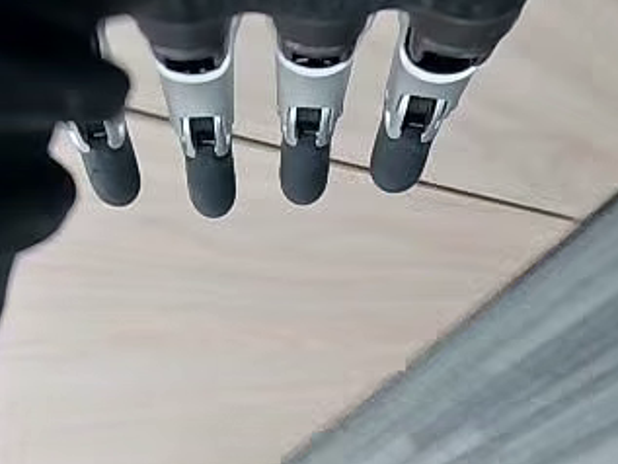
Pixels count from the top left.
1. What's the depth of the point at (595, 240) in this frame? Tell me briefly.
Measured from the camera, the point at (595, 240) is 28.5 in away.
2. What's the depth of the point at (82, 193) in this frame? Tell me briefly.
Measured from the camera, the point at (82, 193) is 14.6 in away.
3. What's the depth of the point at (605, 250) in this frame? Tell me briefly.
Measured from the camera, the point at (605, 250) is 28.2 in away.
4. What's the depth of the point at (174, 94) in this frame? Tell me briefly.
Measured from the camera, the point at (174, 94) is 5.7 in away.
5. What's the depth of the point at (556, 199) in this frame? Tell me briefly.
Measured from the camera, the point at (556, 199) is 26.8 in away.
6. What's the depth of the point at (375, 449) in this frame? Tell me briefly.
Measured from the camera, the point at (375, 449) is 34.5 in away.
